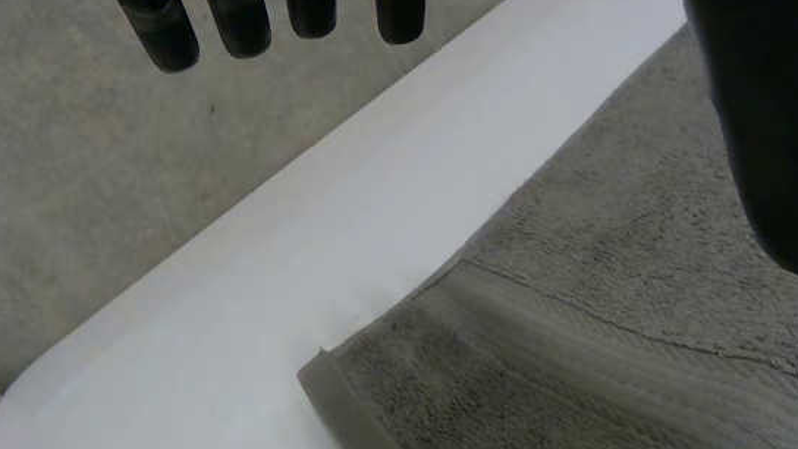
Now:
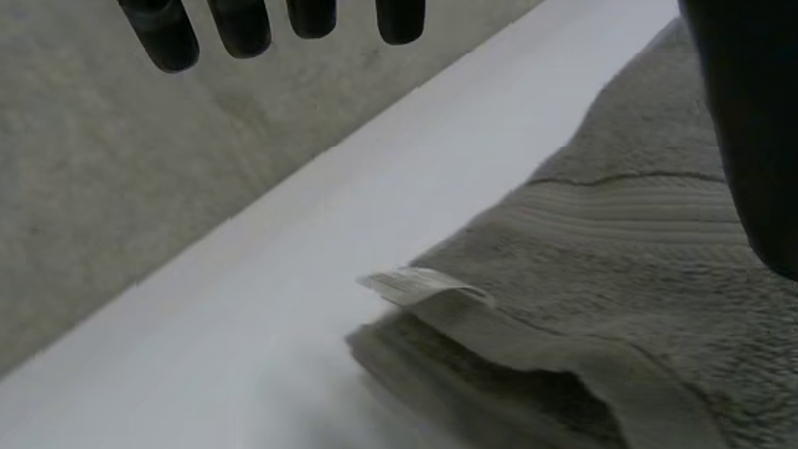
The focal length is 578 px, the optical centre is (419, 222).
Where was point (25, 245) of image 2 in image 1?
[204, 121]
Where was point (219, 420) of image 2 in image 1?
[436, 232]
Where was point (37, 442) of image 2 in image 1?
[256, 270]
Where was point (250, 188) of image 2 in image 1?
[390, 71]
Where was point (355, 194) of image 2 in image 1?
[509, 62]
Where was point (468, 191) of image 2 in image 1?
[639, 42]
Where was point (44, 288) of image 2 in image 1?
[220, 161]
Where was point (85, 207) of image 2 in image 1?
[251, 87]
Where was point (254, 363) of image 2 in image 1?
[454, 191]
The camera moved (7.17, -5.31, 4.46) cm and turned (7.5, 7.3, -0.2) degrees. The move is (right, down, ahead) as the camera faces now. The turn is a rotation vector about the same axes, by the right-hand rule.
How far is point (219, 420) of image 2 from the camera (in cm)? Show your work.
Same point in image 1: (436, 232)
Lens distortion: small
Corrected for the turn = (436, 232) rotated by (-7.5, -7.3, 0.2) degrees = (362, 309)
Shift in x = 362 − 219 = 143 px
Pixels from centre = 362 − 419 = -57 px
Depth = (focal length × move right − pixels from centre × move ahead) ÷ shift = (578 × 7.17 − (-57) × 4.46) ÷ 143 = (4144.26 − (-254.22)) ÷ 143 = 4398.48 ÷ 143 = 30.8 cm
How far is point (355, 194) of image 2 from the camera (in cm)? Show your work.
Same point in image 1: (509, 62)
Lens distortion: small
Corrected for the turn = (509, 62) rotated by (-7.5, -7.3, 0.2) degrees = (434, 143)
Shift in x = 434 − 355 = 79 px
Pixels from centre = 434 − 419 = 15 px
Depth = (focal length × move right − pixels from centre × move ahead) ÷ shift = (578 × 7.17 − 15 × 4.46) ÷ 79 = (4144.26 − 66.9) ÷ 79 = 4077.36 ÷ 79 = 51.6 cm
